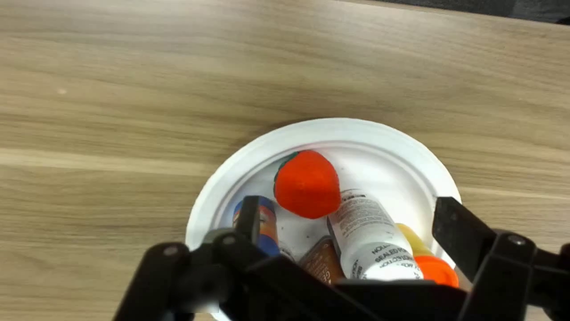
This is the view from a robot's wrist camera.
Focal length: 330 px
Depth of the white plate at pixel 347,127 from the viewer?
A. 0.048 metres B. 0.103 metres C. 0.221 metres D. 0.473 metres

C

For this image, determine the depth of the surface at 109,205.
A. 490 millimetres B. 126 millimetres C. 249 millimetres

C

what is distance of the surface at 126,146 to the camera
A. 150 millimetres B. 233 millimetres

B

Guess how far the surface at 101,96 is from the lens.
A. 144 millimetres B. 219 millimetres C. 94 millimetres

B

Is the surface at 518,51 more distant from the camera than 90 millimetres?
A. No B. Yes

B

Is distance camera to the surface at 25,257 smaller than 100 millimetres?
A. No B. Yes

A

